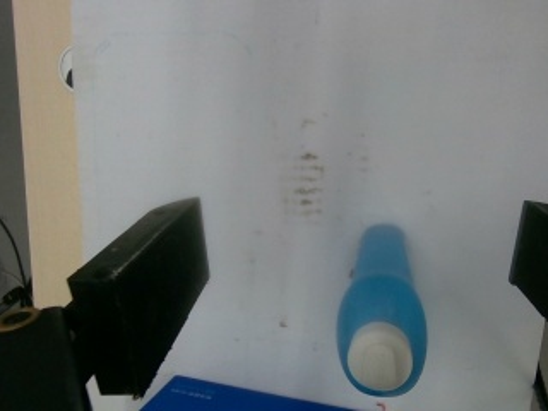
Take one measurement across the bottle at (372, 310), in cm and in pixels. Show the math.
Real size ~ 4.7 cm
Edges: (339, 310), (423, 310)
Size in pixels = 423 - 339 = 84 px
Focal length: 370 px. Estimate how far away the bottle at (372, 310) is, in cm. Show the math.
Distance = focal length * real size / size in pixels = 370 * 4.7 / 84 = 20.7 cm
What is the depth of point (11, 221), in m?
1.263
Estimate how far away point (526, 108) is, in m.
0.325
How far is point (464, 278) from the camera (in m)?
0.355
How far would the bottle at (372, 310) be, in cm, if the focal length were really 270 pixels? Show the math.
Distance = focal length * real size / size in pixels = 270 * 4.7 / 84 = 15.1 cm
